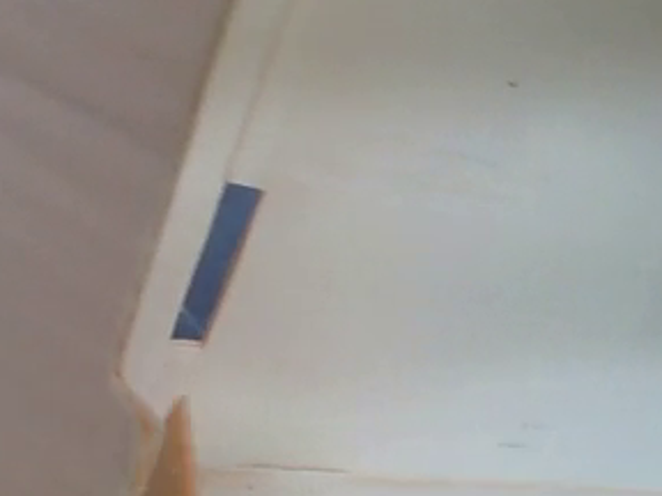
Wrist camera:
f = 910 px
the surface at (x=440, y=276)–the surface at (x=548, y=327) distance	2.2 cm.
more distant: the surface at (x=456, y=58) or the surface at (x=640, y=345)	The surface at (x=640, y=345).
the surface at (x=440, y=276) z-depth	11.6 cm.
